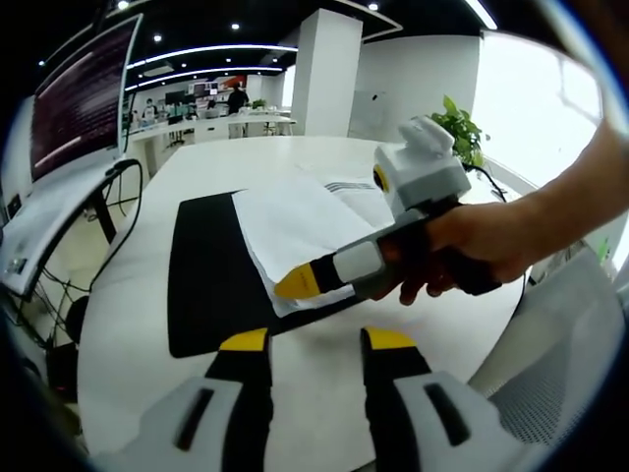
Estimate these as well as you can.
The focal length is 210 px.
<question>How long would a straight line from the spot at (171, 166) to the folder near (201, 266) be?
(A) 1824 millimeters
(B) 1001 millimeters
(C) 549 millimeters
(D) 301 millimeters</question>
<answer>(C) 549 millimeters</answer>
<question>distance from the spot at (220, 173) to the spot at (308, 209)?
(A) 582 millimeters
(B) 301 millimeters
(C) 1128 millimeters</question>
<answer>(B) 301 millimeters</answer>
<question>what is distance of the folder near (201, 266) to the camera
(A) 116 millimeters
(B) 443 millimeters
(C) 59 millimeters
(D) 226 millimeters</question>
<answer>(D) 226 millimeters</answer>
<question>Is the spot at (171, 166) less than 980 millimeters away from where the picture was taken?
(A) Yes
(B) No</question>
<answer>(A) Yes</answer>
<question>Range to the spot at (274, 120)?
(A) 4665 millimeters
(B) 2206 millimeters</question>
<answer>(B) 2206 millimeters</answer>
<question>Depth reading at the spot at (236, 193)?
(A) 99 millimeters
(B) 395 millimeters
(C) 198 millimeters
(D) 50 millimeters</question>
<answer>(B) 395 millimeters</answer>
